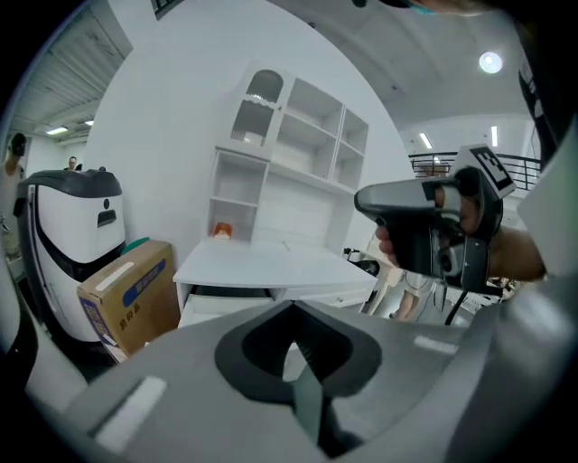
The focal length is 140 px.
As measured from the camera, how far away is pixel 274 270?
566 millimetres

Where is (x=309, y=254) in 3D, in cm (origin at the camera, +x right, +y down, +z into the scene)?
(12.7, 14.7, 91.0)

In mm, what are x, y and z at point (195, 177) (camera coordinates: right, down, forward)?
(-606, -353, 735)

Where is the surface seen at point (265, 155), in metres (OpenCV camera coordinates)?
(-0.127, -0.404, 0.647)

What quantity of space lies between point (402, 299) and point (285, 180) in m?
1.690

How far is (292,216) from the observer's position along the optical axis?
3.469 feet

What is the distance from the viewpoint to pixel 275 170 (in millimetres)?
841

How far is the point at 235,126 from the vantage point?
1.833 feet

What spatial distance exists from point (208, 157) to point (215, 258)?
0.656m

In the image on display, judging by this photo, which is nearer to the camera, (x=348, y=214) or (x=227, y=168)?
(x=227, y=168)

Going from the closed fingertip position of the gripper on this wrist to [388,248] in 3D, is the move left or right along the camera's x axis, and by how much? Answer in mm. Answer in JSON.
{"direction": "right", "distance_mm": 105}

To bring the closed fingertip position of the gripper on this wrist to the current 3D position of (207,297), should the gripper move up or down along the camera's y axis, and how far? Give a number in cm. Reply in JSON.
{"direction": "down", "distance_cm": 19.1}

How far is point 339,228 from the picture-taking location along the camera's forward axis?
3.546 ft

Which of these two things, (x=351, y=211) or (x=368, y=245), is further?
(x=368, y=245)

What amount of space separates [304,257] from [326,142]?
2.681 ft

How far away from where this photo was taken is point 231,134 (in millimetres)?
564

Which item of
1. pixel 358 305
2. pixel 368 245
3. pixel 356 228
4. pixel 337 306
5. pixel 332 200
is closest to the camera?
pixel 337 306

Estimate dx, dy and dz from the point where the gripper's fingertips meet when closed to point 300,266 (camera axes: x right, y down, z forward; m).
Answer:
(0.042, 0.117, 0.573)

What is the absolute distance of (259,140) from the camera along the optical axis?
62.4 centimetres

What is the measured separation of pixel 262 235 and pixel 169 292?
29.35 inches

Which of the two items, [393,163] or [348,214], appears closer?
[348,214]

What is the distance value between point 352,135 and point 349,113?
0.225m

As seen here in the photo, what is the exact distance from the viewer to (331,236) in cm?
114.0

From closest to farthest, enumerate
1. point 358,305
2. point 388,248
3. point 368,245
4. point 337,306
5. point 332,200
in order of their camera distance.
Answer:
point 388,248
point 337,306
point 358,305
point 332,200
point 368,245

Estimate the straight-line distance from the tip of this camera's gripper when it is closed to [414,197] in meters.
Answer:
0.136

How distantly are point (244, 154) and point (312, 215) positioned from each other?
70.7 centimetres

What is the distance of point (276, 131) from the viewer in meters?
0.630
